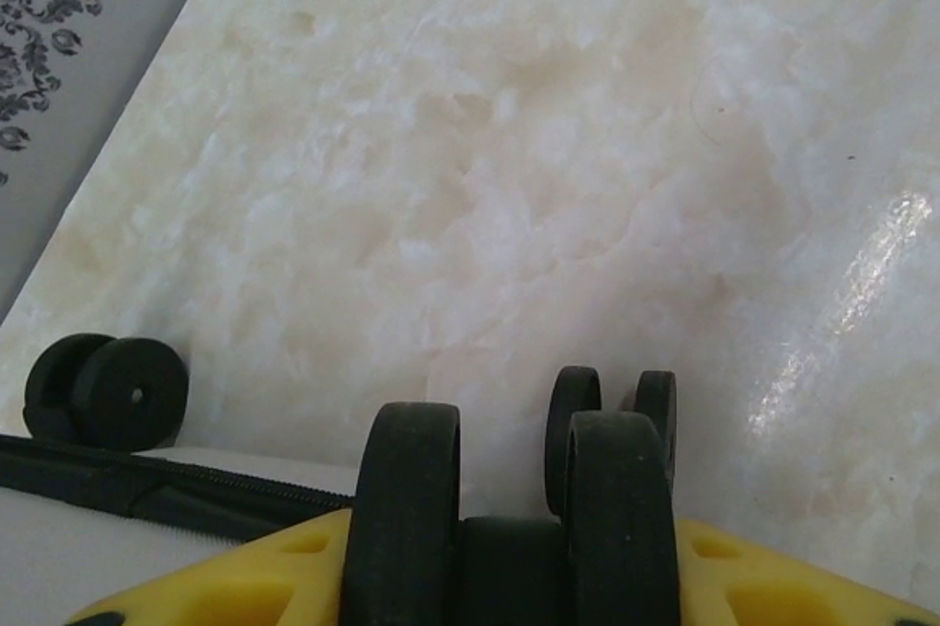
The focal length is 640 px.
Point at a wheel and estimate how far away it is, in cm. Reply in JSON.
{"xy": [407, 540], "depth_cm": 7.5}
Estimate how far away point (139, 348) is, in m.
0.308
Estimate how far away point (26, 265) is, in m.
0.383
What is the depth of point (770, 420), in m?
0.252
